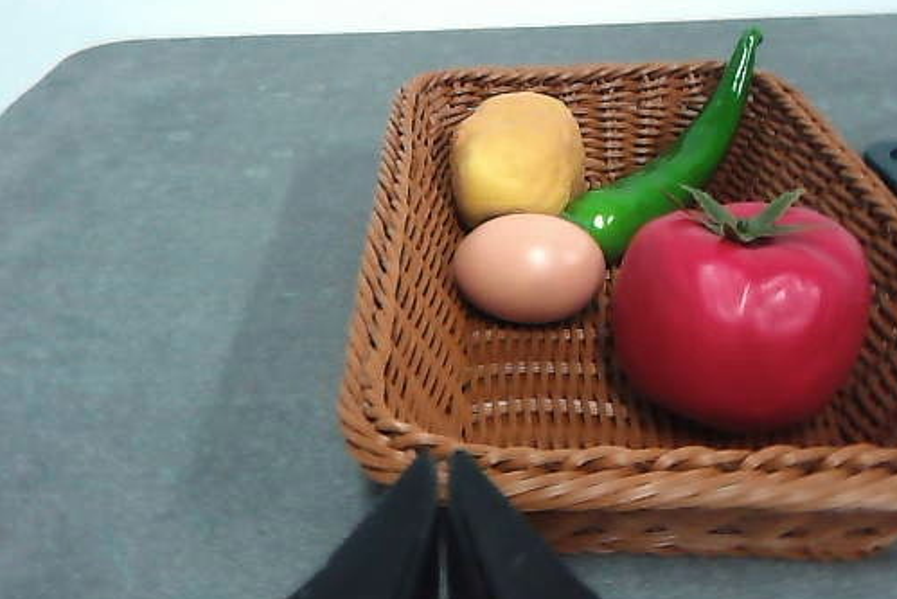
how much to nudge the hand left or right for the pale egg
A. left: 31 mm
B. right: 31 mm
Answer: B
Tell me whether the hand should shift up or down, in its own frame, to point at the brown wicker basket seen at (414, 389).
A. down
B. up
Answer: A
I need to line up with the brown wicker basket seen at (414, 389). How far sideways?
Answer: Left: 10 mm.
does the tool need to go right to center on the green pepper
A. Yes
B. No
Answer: A
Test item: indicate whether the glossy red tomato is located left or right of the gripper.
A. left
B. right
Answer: B
